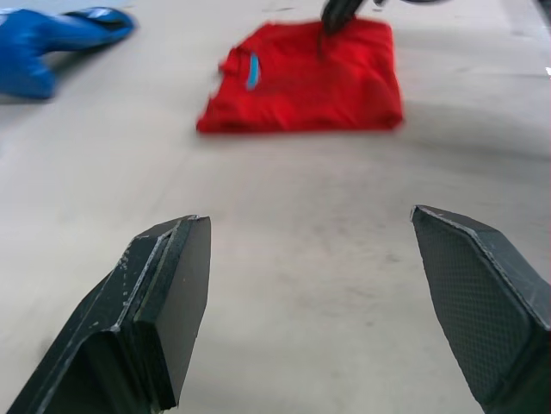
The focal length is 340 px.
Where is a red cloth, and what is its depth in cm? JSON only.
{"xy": [341, 88], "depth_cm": 37.1}
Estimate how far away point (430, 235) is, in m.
0.088
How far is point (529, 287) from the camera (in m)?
0.060
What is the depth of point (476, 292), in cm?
6.9
